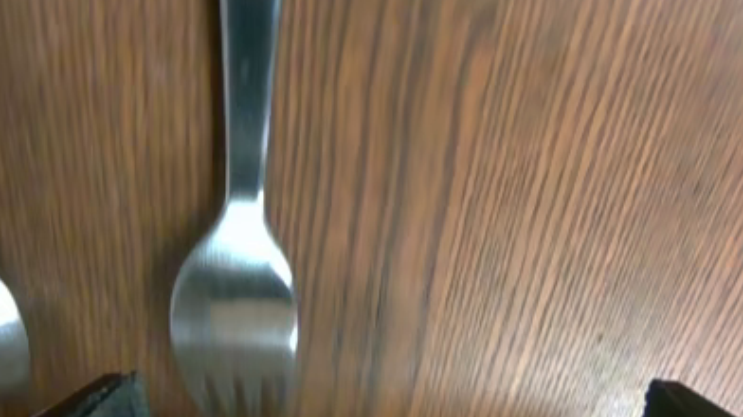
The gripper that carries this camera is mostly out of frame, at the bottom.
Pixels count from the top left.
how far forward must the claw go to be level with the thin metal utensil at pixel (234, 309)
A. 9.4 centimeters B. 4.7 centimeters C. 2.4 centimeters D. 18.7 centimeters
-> B. 4.7 centimeters
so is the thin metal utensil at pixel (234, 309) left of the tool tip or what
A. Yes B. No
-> A. Yes
